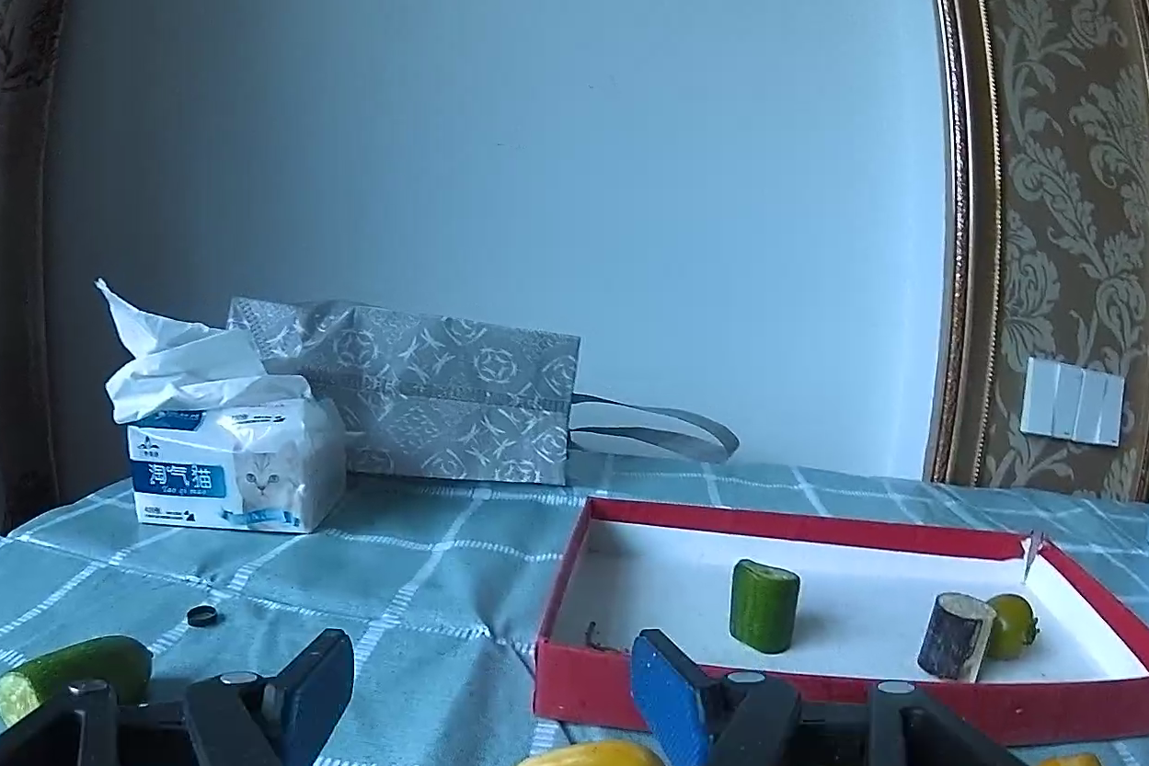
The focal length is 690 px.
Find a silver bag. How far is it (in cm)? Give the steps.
Position in the image: (447, 400)
Endpoints: (407, 474), (431, 316)
Size in the image = √((431 - 407)² + (474 - 316)²) = 160 px
Real size ≈ 12.4 cm
Depth = focal length × real size / size in the image = 690 × 12.4 / 160 = 53.5 cm
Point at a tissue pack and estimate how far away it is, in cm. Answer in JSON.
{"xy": [235, 464], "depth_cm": 41.1}
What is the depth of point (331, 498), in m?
0.472
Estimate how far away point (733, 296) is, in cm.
75.6
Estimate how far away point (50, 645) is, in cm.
27.3
